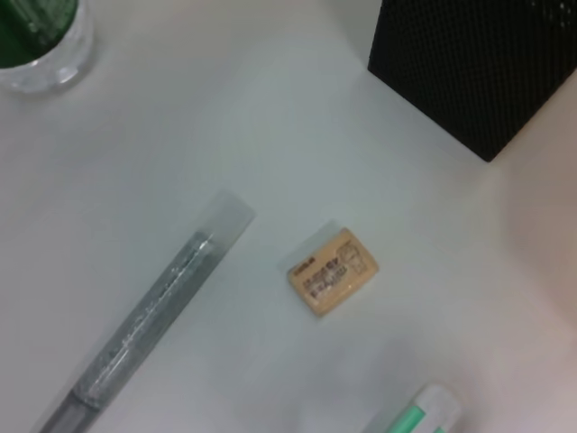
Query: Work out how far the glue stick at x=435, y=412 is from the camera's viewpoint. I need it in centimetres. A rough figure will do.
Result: 21 centimetres, roughly.
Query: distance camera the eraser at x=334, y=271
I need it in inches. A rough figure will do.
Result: About 9 inches.
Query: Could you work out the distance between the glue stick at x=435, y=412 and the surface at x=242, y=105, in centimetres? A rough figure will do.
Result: I'd say 15 centimetres.
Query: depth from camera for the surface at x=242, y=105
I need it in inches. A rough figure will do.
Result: It's about 10 inches away.
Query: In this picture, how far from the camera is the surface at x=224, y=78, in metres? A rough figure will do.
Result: That's 0.25 metres.
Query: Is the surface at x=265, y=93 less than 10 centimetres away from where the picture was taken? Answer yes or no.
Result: No
